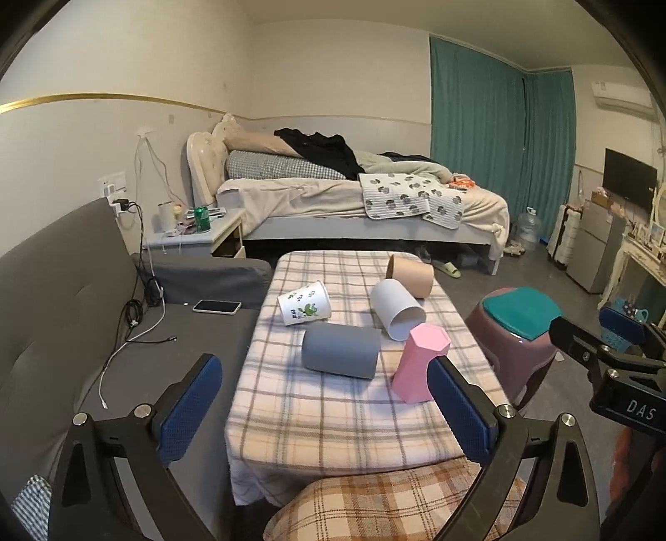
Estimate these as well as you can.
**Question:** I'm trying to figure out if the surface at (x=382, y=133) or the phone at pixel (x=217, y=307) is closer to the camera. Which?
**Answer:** The phone at pixel (x=217, y=307).

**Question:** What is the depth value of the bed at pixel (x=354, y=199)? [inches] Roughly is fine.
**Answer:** 57 inches.

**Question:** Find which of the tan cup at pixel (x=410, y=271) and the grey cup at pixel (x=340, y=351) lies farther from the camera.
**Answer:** The tan cup.

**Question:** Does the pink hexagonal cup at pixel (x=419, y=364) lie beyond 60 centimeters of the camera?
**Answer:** No.

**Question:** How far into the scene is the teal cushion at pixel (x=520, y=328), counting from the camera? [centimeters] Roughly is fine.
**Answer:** 48 centimeters.

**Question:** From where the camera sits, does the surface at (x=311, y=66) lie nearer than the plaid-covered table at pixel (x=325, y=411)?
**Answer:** No.

